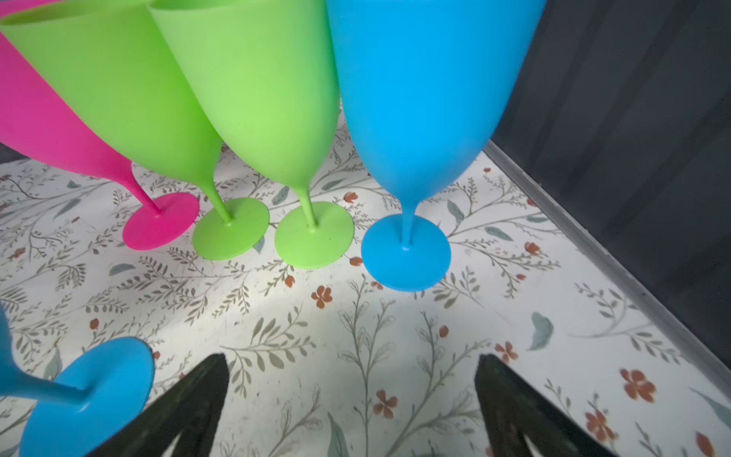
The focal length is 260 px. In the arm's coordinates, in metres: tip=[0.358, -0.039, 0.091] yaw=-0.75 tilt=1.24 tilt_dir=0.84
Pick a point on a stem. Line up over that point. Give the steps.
Stem: at (209, 187)
Spot straight below the gripper: (357, 413)
Offset right in the picture ≈ -0.116 m
Offset up in the picture ≈ 0.139 m
Picture right, in the arm's axes = (cos(yaw), sin(yaw)) = (cos(-0.75), sin(-0.75)) = (0.732, -0.682)
Picture up, in the arm's axes = (-sin(yaw), cos(yaw)) = (0.682, 0.732)
Move = offset right × picture right + offset up × picture up = -0.116 × (0.732, -0.682) + 0.139 × (0.682, 0.732) = (0.010, 0.181) m
New position = tip + move = (0.358, -0.039) + (0.010, 0.181) = (0.368, 0.142) m
Length of the move = √(0.010² + 0.181²) = 0.181 m
Lined up already (within 0.02 m)? 0.181 ≥ 0.02, so no
